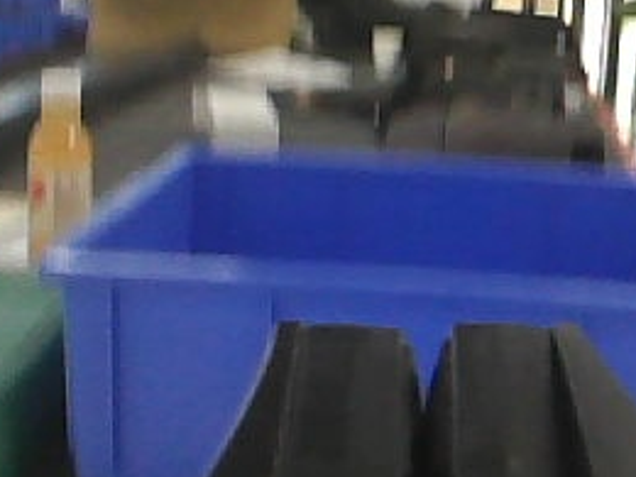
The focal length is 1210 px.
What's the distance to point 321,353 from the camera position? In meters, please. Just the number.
0.111
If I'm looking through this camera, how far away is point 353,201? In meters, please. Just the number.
1.094
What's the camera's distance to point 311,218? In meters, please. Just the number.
1.104
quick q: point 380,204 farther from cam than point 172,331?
Yes
